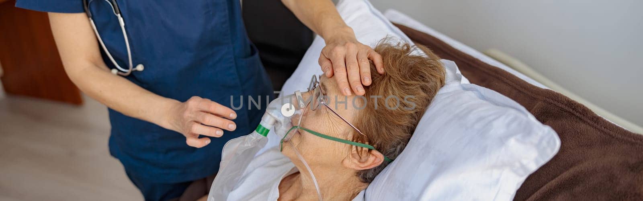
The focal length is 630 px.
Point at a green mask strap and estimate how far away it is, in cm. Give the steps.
Pixel: (332, 138)
Endpoints: (288, 132), (392, 160)
Apparent size = √((392 − 288)² + (160 − 132)²) = 108 px
Actual size ≈ 15.0 cm
Distance = focal length × actual size ÷ apparent size = 630 × 15.0 ÷ 108 = 87.5 cm
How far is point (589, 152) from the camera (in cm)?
77.4
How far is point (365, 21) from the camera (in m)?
1.094
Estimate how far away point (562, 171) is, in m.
0.785
